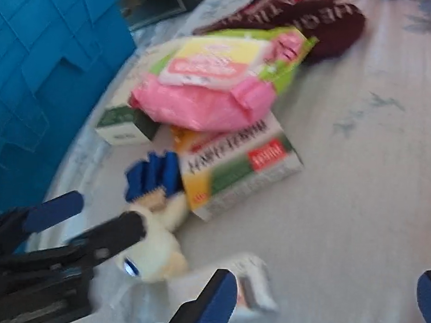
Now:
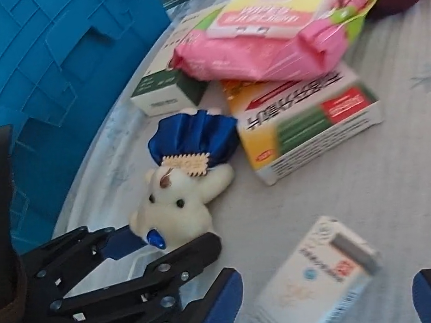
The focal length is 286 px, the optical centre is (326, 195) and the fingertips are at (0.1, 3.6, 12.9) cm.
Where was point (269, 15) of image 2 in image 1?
[212, 66]
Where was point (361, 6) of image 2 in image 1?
[292, 58]
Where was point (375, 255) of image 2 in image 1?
[284, 286]
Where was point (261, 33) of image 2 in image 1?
[203, 83]
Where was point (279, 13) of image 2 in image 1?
[220, 64]
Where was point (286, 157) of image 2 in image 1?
[217, 200]
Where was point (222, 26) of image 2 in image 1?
[172, 73]
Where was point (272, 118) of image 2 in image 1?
[207, 164]
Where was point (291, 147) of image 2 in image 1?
[220, 191]
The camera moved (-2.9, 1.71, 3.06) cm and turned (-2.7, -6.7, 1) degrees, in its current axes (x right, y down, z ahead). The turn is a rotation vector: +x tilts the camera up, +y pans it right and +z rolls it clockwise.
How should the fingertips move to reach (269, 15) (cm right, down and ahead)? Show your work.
Match in image 1: (212, 66)
Lens distortion: too large to triangulate
Depth ≈ 17.1 cm
Right of the camera ≈ -4.1 cm
Down from the camera ≈ -12.8 cm
Offset = (right, down, depth) − fingertips = (-4.1, -12.8, 17.1) − (0.1, 3.6, 12.9) = (-4.2, -16.4, 4.2) cm
Would closing now pinch that exact spot? no
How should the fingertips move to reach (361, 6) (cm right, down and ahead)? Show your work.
Match in image 1: (292, 58)
Lens distortion: too large to triangulate
Depth ≈ 16.4 cm
Right of the camera ≈ 2.4 cm
Down from the camera ≈ -13.0 cm
Offset = (right, down, depth) − fingertips = (2.4, -13.0, 16.4) − (0.1, 3.6, 12.9) = (2.3, -16.6, 3.5) cm
Would closing now pinch that exact spot? no
